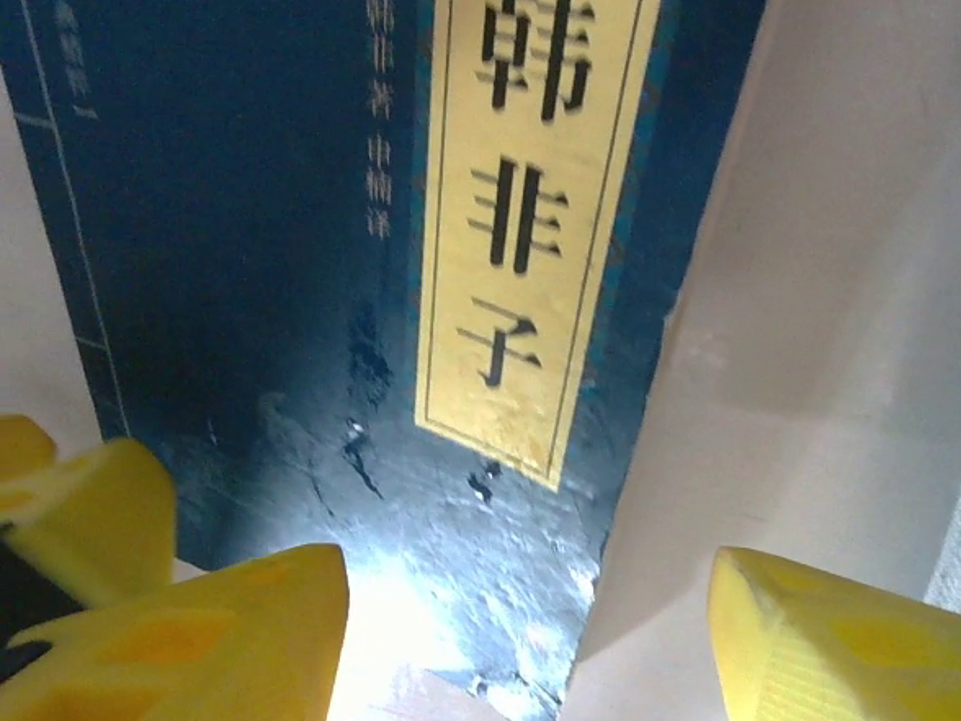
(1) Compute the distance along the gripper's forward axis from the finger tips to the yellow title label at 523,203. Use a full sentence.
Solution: Along the gripper's pointing direction, the yellow title label at 523,203 lies ahead of the fingertips by 0.022 m.
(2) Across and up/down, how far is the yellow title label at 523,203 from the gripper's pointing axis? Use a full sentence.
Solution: In gripper coordinates, pointing the fingers straight at the yellow title label at 523,203 calls for a shift of 0.001 m left and 0.049 m up.
